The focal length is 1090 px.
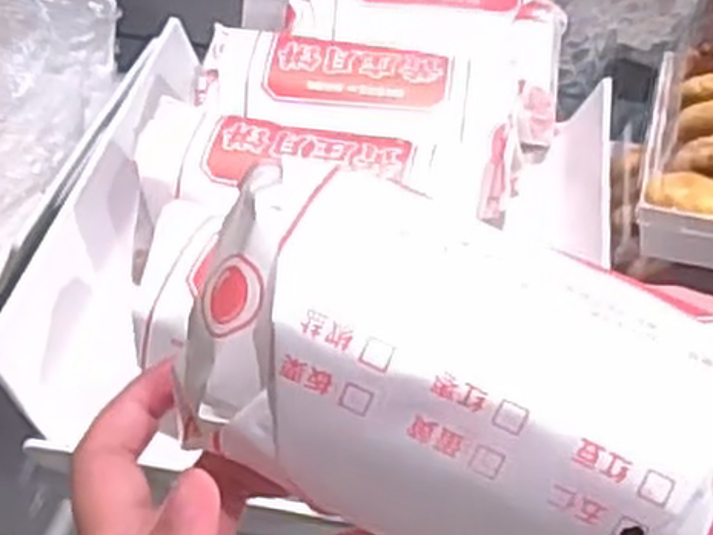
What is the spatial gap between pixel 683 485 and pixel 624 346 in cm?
3.4

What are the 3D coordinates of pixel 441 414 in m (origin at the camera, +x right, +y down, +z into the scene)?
(0.019, 0.033, 0.243)

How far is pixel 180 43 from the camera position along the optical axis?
26.63 inches

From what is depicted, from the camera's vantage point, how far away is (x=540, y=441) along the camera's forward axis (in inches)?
9.49

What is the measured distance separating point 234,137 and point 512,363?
30.9cm

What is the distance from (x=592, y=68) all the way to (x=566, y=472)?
70.7cm

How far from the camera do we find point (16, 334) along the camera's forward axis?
0.49 meters

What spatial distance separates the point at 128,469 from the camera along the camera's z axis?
294 millimetres

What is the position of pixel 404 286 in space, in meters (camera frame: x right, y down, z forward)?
(0.011, 0.005, 0.251)

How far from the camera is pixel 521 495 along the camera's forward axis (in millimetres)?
247

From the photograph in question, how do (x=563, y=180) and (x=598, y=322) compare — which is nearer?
(x=598, y=322)

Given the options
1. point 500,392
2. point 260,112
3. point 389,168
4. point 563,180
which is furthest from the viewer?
point 563,180

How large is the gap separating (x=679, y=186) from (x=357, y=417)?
0.990 feet

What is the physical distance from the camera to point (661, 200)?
0.51 metres

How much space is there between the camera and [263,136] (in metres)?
0.53

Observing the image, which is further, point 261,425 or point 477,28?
point 477,28

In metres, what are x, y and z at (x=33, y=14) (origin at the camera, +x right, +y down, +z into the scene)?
(-0.201, -0.157, 0.676)

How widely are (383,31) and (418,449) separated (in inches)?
16.33

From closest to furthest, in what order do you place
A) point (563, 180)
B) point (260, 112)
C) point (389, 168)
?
point (389, 168), point (260, 112), point (563, 180)

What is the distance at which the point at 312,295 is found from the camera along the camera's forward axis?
24.4cm

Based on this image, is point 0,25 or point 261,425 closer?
point 261,425

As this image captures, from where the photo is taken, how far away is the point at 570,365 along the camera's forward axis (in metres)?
0.25

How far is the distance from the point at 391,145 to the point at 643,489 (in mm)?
310
